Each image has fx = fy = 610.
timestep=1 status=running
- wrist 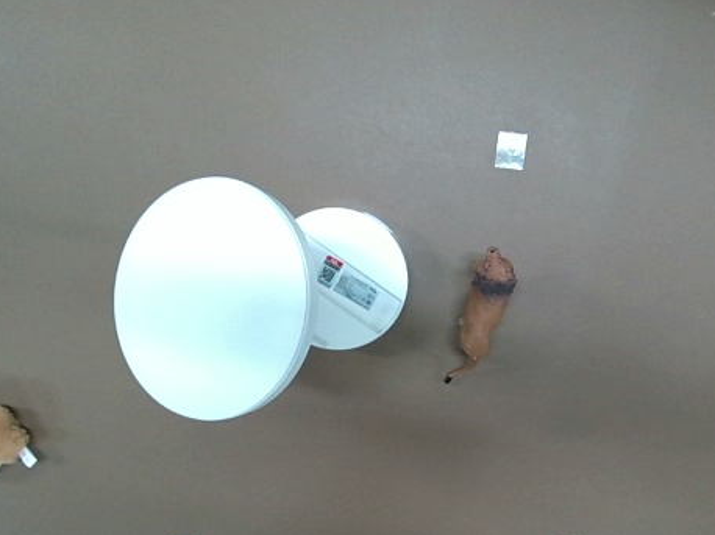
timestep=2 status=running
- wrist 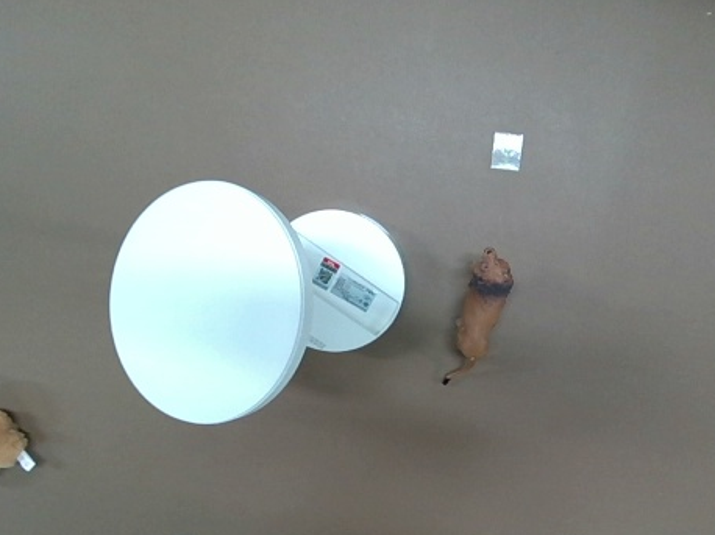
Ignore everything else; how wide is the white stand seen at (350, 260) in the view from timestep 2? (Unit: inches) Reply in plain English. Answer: The white stand seen at (350, 260) in the view from timestep 2: about 4.0 inches.
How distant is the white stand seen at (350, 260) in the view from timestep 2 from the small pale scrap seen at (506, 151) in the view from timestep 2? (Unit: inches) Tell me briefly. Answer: About 6.3 inches, straight-line.
